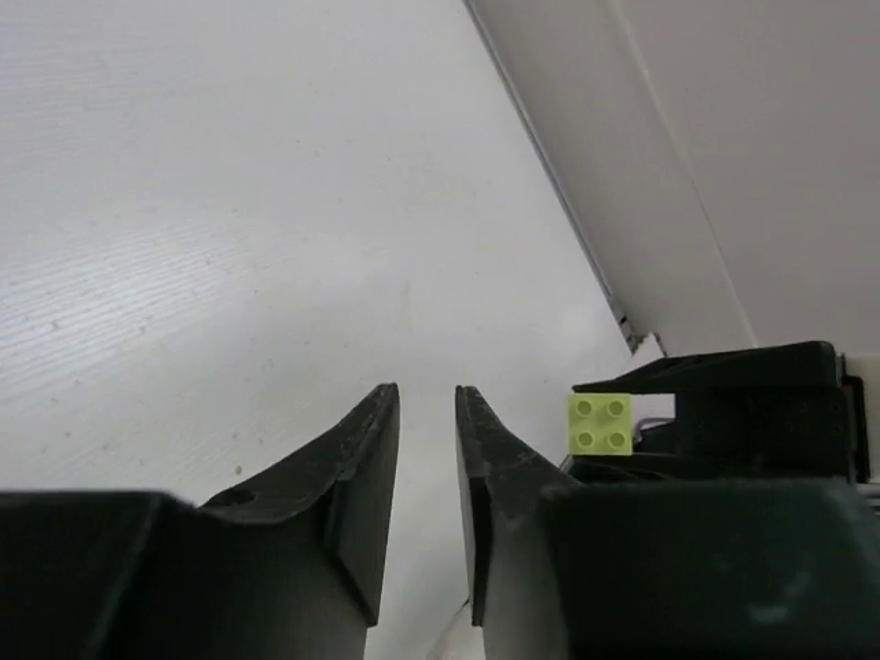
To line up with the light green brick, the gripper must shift right.
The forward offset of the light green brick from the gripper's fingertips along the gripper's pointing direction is six centimetres.
